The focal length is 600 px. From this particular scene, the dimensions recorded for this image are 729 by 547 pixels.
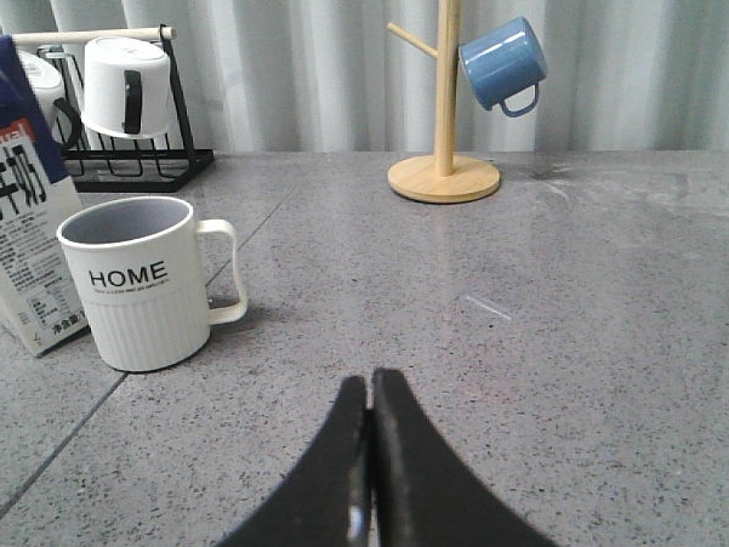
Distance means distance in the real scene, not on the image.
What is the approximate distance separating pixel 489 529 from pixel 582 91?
0.792 metres

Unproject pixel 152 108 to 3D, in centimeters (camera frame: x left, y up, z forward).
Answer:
(22.5, 17.5, 63.5)

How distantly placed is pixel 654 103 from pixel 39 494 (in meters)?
0.742

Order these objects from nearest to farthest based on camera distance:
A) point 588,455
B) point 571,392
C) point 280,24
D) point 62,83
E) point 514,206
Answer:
point 588,455, point 571,392, point 514,206, point 62,83, point 280,24

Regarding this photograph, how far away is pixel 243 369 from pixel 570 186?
43.2 centimetres

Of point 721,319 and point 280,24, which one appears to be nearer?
point 721,319

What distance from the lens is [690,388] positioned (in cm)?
35.6

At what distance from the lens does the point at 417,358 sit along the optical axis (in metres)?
0.396

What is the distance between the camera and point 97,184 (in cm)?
72.5

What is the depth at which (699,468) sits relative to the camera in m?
0.303

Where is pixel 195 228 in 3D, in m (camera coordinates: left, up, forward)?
(0.111, 0.029, 0.392)

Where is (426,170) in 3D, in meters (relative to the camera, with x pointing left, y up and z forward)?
(-0.072, 0.120, 0.690)

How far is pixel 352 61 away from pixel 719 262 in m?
0.493

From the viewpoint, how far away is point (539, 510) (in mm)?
287

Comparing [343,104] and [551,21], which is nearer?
[551,21]

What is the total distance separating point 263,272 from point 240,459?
21.7cm

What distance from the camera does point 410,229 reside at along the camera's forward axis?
0.580 metres

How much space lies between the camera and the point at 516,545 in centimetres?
6.2

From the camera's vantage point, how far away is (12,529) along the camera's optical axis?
29.6 centimetres

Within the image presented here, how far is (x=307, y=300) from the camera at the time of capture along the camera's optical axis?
1.548 feet

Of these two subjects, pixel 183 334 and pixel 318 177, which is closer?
pixel 183 334

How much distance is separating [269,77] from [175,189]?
8.46 inches

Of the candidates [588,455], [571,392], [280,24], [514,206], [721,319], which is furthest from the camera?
[280,24]
